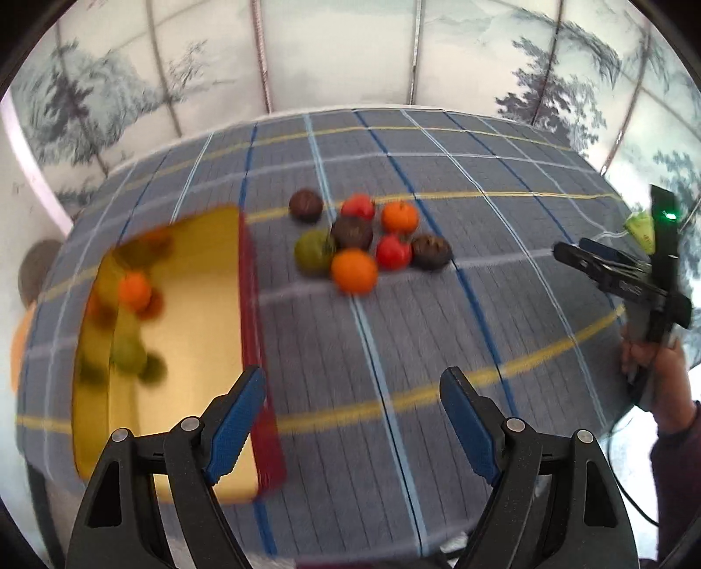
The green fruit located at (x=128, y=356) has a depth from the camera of 161 mm.
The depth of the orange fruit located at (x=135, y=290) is 196 mm.
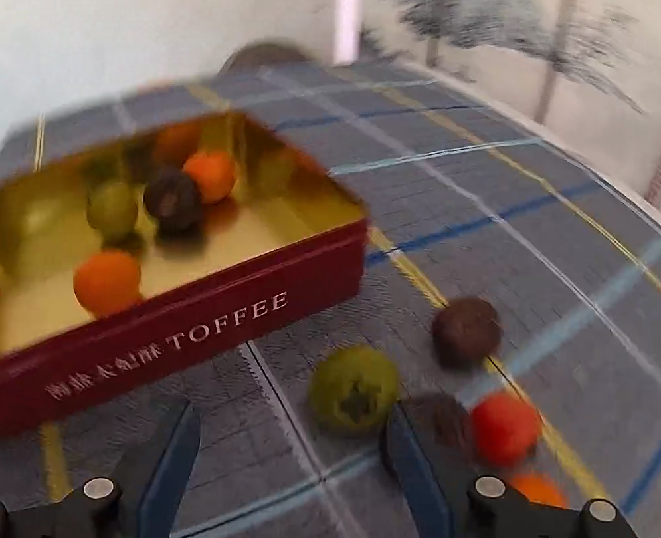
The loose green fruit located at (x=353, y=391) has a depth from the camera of 151 mm.
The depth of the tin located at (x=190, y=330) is 170 mm.
